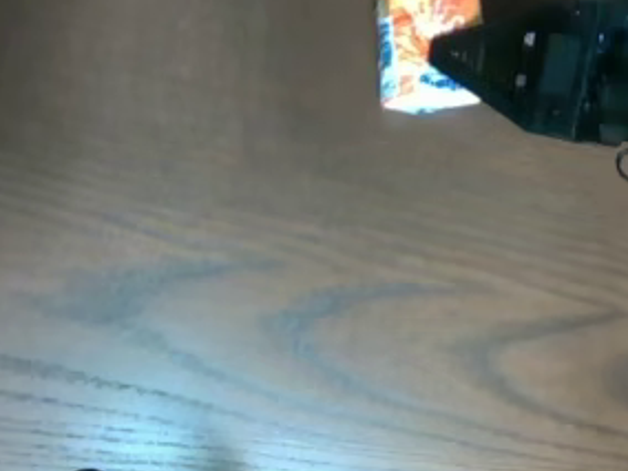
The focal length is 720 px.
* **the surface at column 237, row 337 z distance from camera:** 16 in
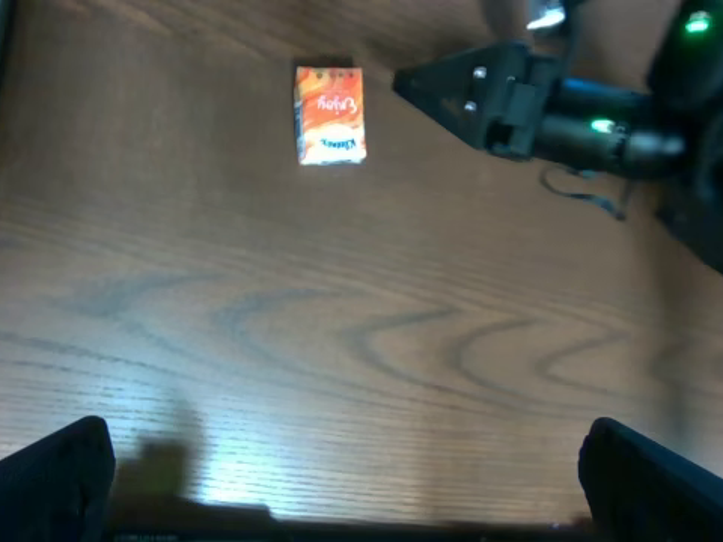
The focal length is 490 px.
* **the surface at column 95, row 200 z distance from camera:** 15 in
